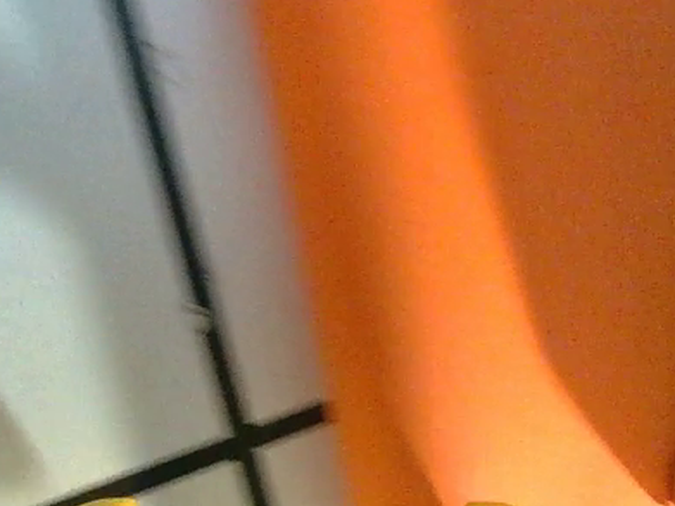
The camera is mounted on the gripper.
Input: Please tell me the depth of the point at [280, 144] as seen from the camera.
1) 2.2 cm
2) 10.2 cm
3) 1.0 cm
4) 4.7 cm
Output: 2)
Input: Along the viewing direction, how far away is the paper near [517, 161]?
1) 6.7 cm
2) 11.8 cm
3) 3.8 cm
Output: 2)
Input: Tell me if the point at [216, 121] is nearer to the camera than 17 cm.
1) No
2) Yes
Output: 2)
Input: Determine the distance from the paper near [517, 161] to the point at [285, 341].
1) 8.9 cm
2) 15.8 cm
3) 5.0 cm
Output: 3)
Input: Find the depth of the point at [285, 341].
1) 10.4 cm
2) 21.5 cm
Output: 1)
